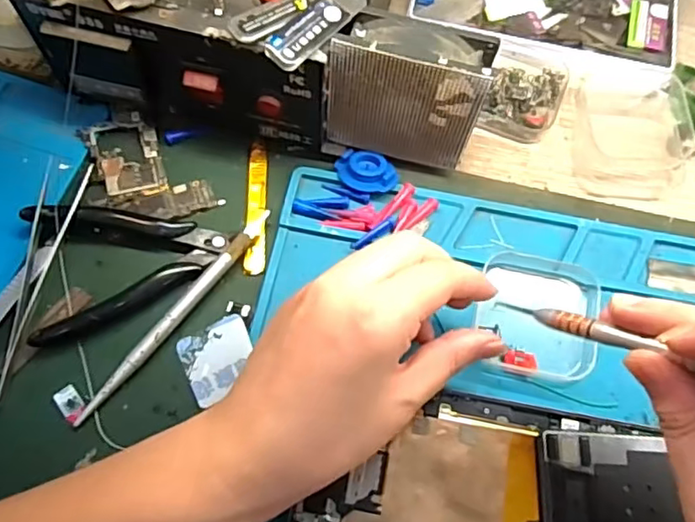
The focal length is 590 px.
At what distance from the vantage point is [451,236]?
1.108 ft

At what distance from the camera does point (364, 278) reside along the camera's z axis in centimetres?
24.6

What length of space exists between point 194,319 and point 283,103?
0.125m

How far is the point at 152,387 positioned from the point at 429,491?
148 millimetres

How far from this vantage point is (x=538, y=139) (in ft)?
1.220

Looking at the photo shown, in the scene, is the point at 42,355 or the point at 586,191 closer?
the point at 42,355

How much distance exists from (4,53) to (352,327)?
31.5cm

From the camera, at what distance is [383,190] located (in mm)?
341

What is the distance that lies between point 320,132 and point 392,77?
0.201ft

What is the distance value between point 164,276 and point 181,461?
11.8 centimetres

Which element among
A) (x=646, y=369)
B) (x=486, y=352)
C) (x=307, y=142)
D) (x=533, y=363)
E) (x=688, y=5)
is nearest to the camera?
(x=646, y=369)

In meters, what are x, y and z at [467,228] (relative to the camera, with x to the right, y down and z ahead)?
(0.069, -0.019, 0.342)

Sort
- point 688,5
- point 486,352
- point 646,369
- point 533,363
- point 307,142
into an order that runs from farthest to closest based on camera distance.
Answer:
point 688,5, point 307,142, point 533,363, point 486,352, point 646,369

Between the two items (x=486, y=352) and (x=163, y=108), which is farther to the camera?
(x=163, y=108)

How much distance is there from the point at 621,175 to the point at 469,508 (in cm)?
21.8

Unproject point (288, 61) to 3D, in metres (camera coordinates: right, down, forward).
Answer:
(-0.028, -0.093, 0.277)

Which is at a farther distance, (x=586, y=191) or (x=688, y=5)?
(x=688, y=5)

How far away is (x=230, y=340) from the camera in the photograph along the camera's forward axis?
0.314 metres

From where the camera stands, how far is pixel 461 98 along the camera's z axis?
303 millimetres

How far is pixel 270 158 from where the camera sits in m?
0.359

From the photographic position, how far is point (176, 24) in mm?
288

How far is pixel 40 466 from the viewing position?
288mm

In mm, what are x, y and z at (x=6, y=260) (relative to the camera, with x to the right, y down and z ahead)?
(-186, 0, 323)
